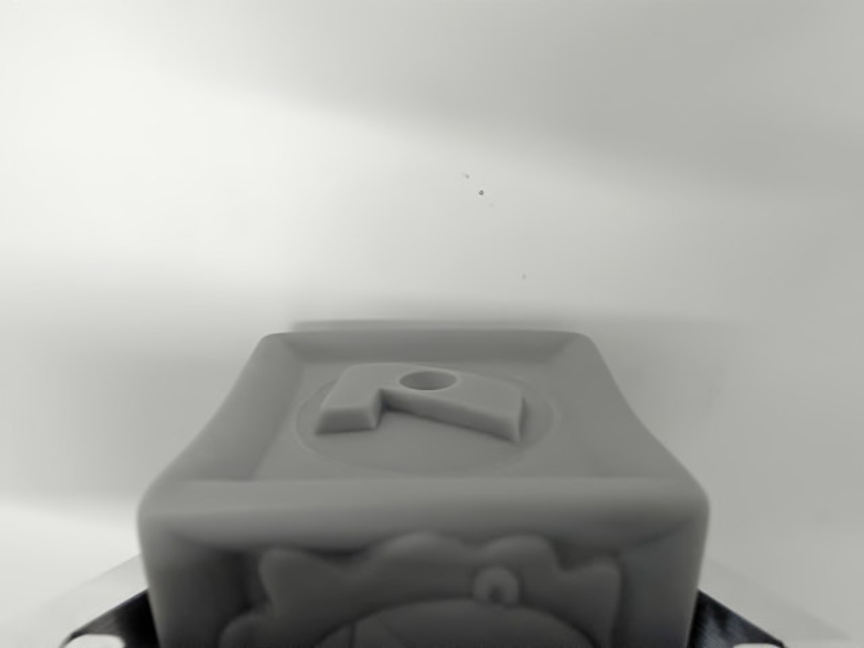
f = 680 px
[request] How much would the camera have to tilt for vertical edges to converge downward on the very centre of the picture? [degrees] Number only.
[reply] 16
